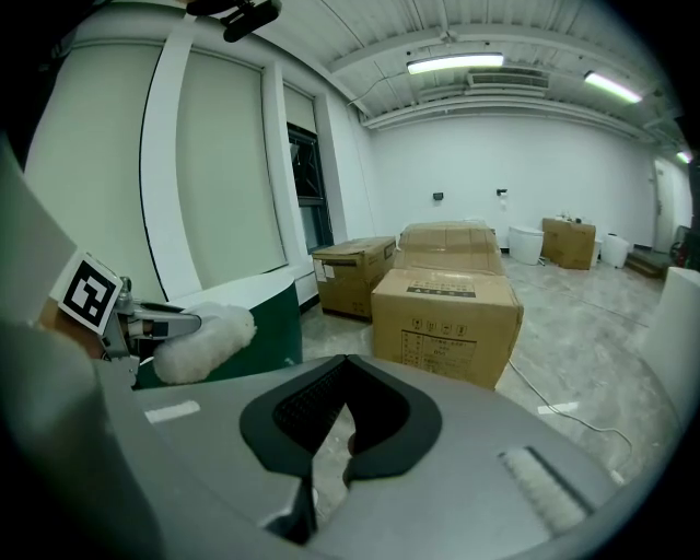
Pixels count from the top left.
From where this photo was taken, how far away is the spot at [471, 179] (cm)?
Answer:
About 204.2 centimetres.
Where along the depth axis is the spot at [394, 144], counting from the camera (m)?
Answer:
About 2.390 metres.
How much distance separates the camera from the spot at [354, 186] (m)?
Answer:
About 2.072 metres.
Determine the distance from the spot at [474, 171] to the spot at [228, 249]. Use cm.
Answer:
About 335.3 centimetres.
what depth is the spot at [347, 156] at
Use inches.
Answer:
About 74.4 inches.
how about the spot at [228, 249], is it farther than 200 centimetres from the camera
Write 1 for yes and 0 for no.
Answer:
0
